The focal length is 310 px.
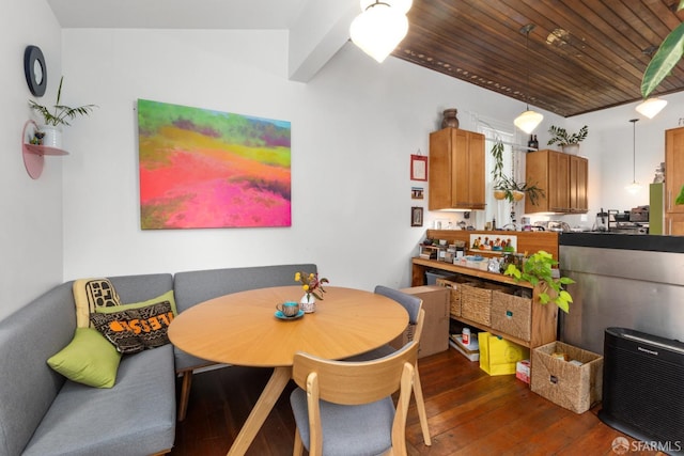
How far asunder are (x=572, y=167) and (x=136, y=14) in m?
5.85

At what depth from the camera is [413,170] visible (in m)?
3.69

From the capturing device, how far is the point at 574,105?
5027 millimetres

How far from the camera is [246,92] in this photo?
2713 mm

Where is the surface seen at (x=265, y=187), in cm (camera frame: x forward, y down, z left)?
(277, -36, 69)

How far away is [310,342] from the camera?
1.39m

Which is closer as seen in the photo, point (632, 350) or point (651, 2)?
point (632, 350)

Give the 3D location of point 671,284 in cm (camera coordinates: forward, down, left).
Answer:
(200, 37, -213)

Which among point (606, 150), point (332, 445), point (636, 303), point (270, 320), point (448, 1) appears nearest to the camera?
point (332, 445)

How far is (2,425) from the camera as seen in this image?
1.06 meters

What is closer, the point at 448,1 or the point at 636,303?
the point at 636,303

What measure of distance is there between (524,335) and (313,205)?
2.12 m

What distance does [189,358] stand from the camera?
6.50 ft

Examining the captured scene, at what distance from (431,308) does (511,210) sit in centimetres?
259

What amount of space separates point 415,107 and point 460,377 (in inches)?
115

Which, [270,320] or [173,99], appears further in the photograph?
[173,99]

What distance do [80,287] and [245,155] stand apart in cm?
149

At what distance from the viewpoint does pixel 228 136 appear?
2607 millimetres

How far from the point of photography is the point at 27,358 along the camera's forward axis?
131 cm

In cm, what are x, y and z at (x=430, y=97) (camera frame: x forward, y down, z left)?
(380, -160, -108)

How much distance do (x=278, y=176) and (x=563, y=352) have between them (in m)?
2.79

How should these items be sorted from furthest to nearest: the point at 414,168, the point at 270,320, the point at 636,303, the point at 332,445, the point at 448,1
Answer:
1. the point at 414,168
2. the point at 448,1
3. the point at 636,303
4. the point at 270,320
5. the point at 332,445

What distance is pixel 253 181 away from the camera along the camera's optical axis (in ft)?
8.91
